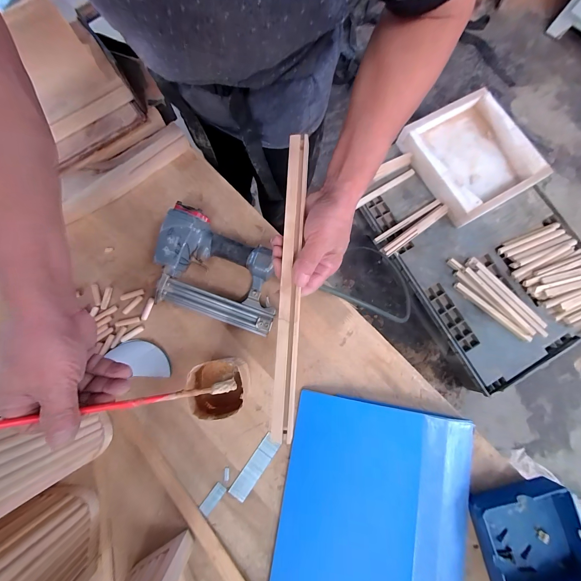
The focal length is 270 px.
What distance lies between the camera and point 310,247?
11.88 inches

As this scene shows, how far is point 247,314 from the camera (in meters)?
0.449

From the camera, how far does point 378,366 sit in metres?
0.463

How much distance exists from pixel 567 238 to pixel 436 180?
0.625m

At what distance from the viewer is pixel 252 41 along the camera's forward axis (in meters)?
0.239

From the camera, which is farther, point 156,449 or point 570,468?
point 570,468

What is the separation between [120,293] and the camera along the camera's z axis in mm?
478

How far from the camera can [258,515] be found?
1.348ft

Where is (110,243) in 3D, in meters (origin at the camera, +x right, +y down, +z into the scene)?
(-0.331, -0.085, 0.486)

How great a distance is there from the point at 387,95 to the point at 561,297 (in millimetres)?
1349

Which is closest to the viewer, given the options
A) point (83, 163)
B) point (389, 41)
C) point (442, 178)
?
point (389, 41)

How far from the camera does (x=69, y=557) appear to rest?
34.2cm

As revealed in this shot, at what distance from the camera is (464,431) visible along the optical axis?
0.427 metres

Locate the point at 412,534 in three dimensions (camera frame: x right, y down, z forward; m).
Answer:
(0.175, 0.353, 0.383)

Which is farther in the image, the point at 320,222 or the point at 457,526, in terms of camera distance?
the point at 457,526

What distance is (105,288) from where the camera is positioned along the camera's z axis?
46.6 cm

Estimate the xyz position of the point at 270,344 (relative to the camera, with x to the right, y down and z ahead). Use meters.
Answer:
(-0.036, 0.096, 0.465)

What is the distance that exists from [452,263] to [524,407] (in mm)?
763

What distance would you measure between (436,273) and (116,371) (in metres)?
1.216

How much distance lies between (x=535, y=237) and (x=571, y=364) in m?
0.646

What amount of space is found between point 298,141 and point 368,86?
0.318 ft

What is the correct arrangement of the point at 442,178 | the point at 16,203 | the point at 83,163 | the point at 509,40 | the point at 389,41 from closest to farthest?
the point at 16,203 < the point at 389,41 < the point at 83,163 < the point at 442,178 < the point at 509,40

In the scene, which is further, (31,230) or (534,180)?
(534,180)
